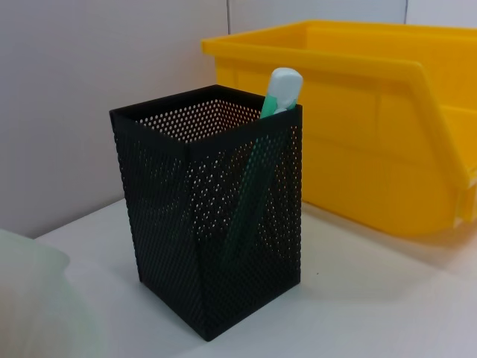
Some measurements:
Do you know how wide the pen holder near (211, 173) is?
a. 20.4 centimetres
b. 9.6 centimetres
b
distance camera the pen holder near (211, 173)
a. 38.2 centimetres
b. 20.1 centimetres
b
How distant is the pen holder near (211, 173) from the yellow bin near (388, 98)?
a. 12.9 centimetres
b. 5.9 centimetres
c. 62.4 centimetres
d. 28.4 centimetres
a
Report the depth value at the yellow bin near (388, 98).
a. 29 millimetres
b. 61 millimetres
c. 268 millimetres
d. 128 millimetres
c
